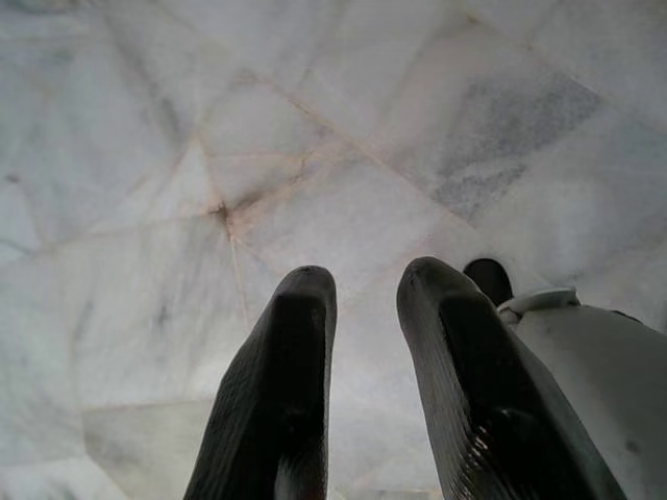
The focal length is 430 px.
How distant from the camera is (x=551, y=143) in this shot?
622 millimetres

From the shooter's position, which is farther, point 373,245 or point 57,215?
point 57,215

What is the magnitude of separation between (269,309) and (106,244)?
32.96 inches

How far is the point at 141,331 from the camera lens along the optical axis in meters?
0.790

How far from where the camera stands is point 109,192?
32.04 inches

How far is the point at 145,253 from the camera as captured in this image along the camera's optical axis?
78.8cm

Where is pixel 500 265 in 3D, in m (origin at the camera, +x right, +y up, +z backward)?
(0.242, -0.023, -0.638)

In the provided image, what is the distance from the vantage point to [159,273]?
2.555ft

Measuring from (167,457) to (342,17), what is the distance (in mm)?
822

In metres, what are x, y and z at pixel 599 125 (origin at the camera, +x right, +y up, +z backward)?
(0.372, 0.176, -0.609)

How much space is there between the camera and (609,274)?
60.9 cm

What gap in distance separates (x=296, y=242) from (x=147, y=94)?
406 millimetres

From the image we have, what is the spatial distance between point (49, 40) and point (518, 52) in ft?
2.889

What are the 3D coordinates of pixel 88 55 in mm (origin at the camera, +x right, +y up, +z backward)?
(-485, 380, -842)

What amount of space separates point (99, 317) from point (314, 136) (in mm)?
528

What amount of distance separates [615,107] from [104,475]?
1065 mm

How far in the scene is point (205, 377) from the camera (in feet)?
2.485

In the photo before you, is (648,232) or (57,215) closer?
(648,232)

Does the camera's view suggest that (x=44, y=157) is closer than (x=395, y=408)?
No

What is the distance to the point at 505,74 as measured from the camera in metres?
0.637

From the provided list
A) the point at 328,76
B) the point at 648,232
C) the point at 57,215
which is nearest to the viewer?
the point at 648,232

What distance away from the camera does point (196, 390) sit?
30.03 inches

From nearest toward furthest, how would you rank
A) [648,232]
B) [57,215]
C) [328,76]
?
[648,232] < [328,76] < [57,215]
